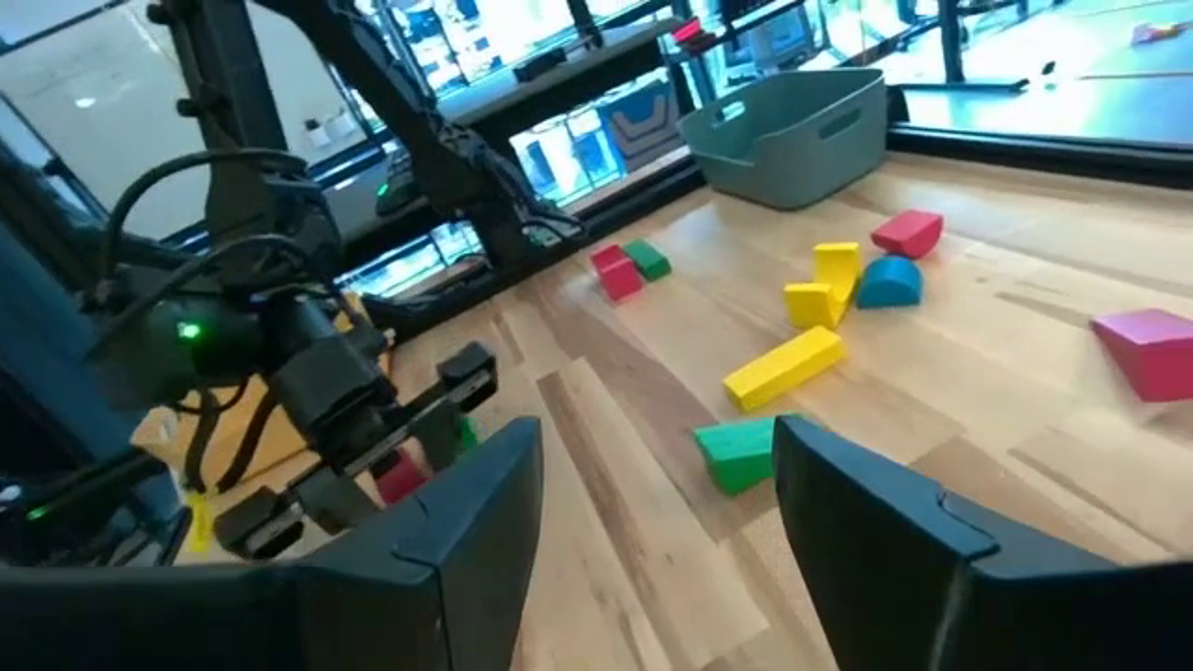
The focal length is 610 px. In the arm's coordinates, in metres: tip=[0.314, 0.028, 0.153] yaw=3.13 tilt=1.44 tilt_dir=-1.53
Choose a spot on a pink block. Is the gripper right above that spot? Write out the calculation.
Pink block: at (1145, 336)
Where the gripper would land: below the image
Error right in the image ≈ 0.186 m
Error up in the image ≈ 0.151 m
Image right, in the arm's axes = (cos(yaw), sin(yaw)) = (cos(3.13), sin(3.13)) = (-1.000, 0.012)
Image up, in the arm's axes = (-sin(yaw), cos(yaw)) = (-0.012, -1.000)
Move = error right × image right + error up × image up = 0.186 × (-1.000, 0.012) + 0.151 × (-0.012, -1.000) = (-0.188, -0.149) m
Goal = tip + move = (0.314, 0.028) + (-0.188, -0.149) = (0.126, -0.121) m
Length of the move = √((-0.188)² + (-0.149)²) = 0.240 m
Lined up (within 0.02 m)? 0.240 ≥ 0.02, so no
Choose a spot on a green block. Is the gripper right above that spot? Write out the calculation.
Green block: at (735, 444)
Where the gripper would land: below the image
Error right in the image ≈ -0.001 m
Error up in the image ≈ 0.161 m
Image right, in the arm's axes = (cos(yaw), sin(yaw)) = (cos(3.13), sin(3.13)) = (-1.000, 0.012)
Image up, in the arm's axes = (-sin(yaw), cos(yaw)) = (-0.012, -1.000)
Move = error right × image right + error up × image up = -0.001 × (-1.000, 0.012) + 0.161 × (-0.012, -1.000) = (-0.001, -0.161) m
Goal = tip + move = (0.314, 0.028) + (-0.001, -0.161) = (0.313, -0.133) m
Length of the move = √((-0.001)² + (-0.161)²) = 0.161 m
Lined up (within 0.02 m)? 0.161 ≥ 0.02, so no
